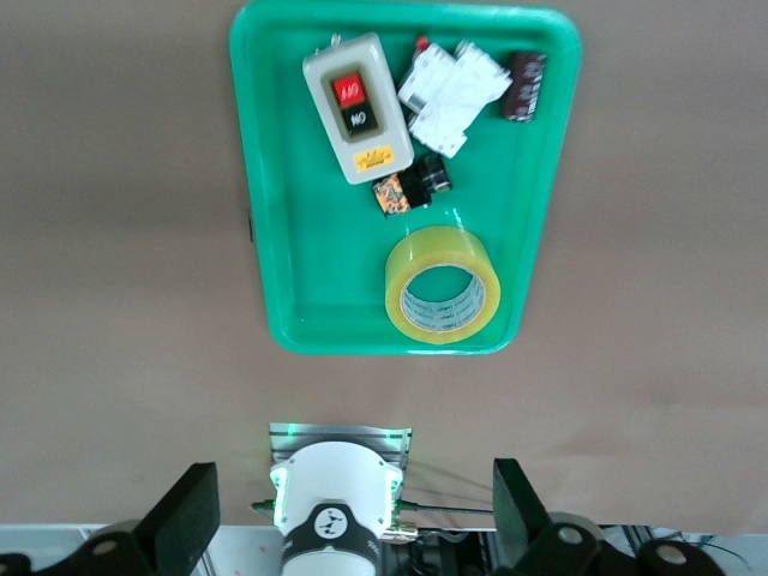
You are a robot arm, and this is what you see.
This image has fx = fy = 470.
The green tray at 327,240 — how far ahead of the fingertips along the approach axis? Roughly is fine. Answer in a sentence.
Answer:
I'd say 304 millimeters.
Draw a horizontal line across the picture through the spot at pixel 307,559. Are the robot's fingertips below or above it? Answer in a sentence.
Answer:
In the picture, the robot's fingertips are above the spot at pixel 307,559.
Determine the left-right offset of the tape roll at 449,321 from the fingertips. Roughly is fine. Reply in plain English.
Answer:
73 millimeters to the right to line up with the tape roll at 449,321.
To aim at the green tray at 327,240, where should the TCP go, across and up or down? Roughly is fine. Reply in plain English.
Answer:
50 millimeters to the left and 88 millimeters up, then it's aligned.
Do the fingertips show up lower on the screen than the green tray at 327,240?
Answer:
Yes.
